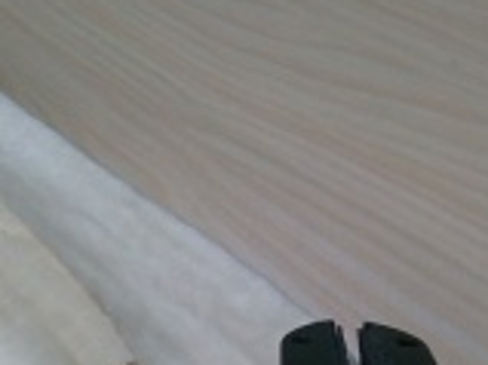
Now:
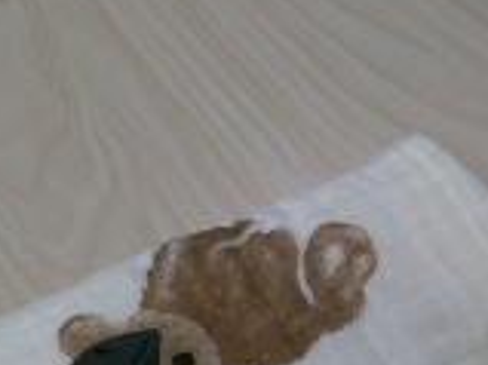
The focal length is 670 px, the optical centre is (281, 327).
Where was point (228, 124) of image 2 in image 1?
[134, 76]
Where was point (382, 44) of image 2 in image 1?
[244, 8]
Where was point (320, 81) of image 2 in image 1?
[201, 38]
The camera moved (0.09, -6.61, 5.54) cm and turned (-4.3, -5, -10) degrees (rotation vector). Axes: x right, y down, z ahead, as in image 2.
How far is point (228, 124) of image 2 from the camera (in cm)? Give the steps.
Same point in image 1: (134, 76)
Lens distortion: small
With the camera's turn undone = (134, 76) rotated by (4.3, 5, 10) degrees = (241, 3)
Disparity in y = 3 - 124 = -121 px
Pixels from centre = 3 - 327 = -324 px
Depth = (focal length · move down - pixels from centre · move ahead) / disparity = (670 · (-6.61) - (-324) · 5.54) / (-121) = (-4428.7 - (-1794.96)) / (-121) = -2633.74 / (-121) = 21.8 cm
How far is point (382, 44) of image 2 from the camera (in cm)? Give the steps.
Same point in image 1: (244, 8)
Lens distortion: small
With the camera's turn undone = (244, 8) rotated by (4.3, 5, 10) degrees = (365, -53)
Disparity in y = -53 - 44 = -97 px
Pixels from centre = -53 - 327 = -380 px
Depth = (focal length · move down - pixels from centre · move ahead) / disparity = (670 · (-6.61) - (-380) · 5.54) / (-97) = (-4428.7 - (-2105.2)) / (-97) = -2323.5 / (-97) = 24.0 cm
